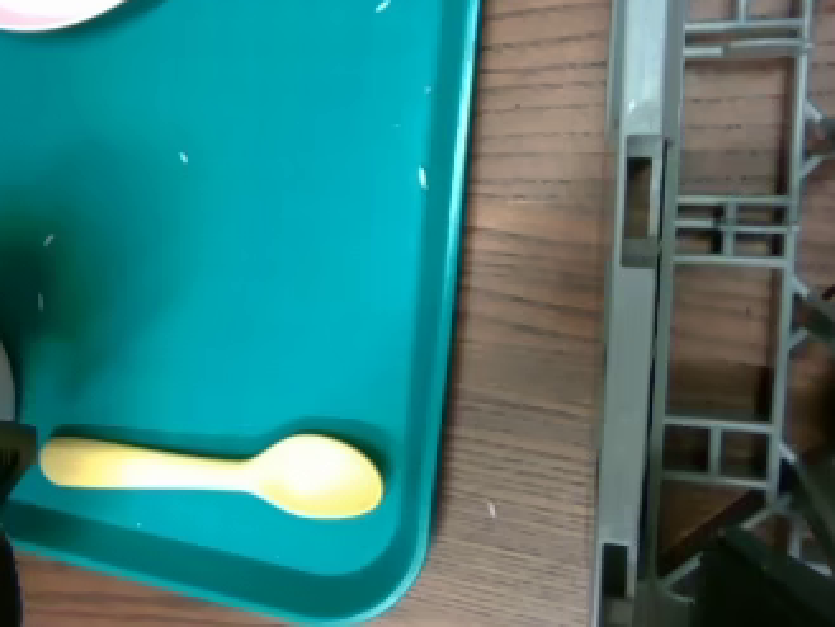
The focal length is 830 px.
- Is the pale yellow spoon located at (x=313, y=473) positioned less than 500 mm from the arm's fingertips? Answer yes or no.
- Yes.
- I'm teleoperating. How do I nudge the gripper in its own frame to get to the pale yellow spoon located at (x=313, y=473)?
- 16 mm to the left, 130 mm down, 181 mm forward.
